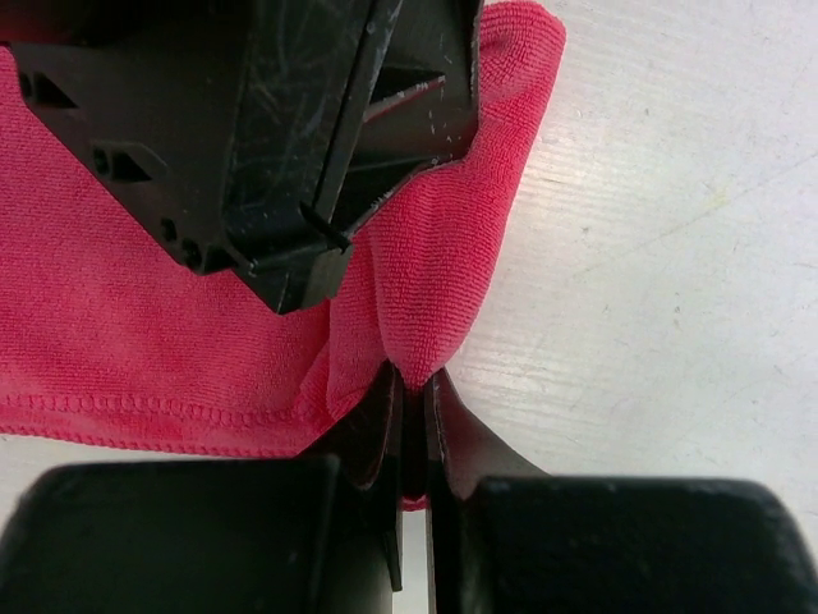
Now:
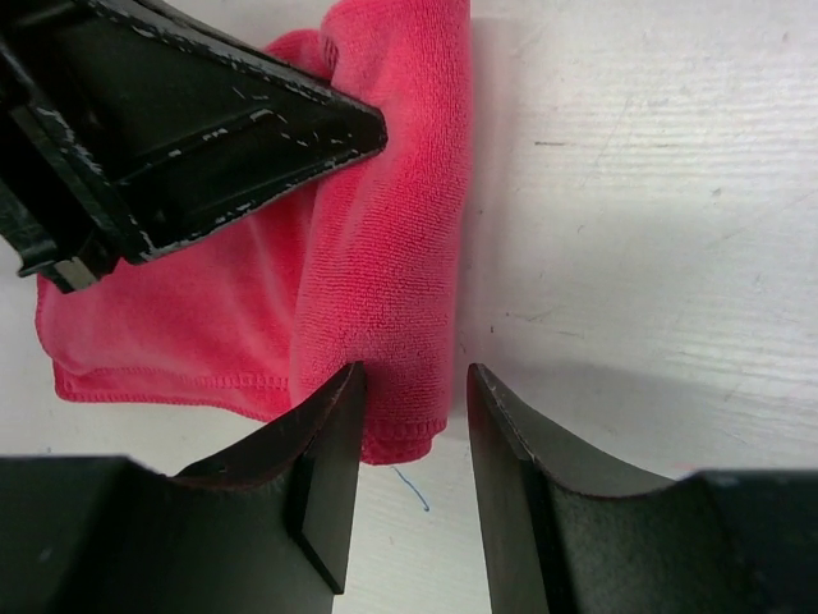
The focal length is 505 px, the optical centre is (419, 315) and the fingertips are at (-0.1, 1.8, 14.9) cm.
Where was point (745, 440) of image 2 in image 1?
[582, 444]
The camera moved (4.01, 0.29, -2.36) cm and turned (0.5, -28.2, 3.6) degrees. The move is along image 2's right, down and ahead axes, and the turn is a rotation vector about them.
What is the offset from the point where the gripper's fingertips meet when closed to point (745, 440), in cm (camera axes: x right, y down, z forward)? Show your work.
Same point in image 1: (582, 444)
Lens distortion: small
Without the rotation = (582, 444) rotated by (-0.5, 28.2, -3.6) degrees = (958, 474)
Shift in x = 958 - 745 = 213 px
Pixels from centre = 958 - 419 = 539 px
Depth = (focal length · move right - pixels from centre · move ahead) / shift = (505 · 4.01 - 539 · (-2.36)) / 213 = (2025.05 - (-1272.04)) / 213 = 3297.09 / 213 = 15.5 cm
Right of the camera ≈ 10.2 cm
Down from the camera ≈ 3.9 cm
From the fingertips = (right, down, depth) - fingertips = (10.2, 3.9, 15.5) - (-0.1, 1.8, 14.9) = (10.3, 2.1, 0.6) cm
Between the fingers? no
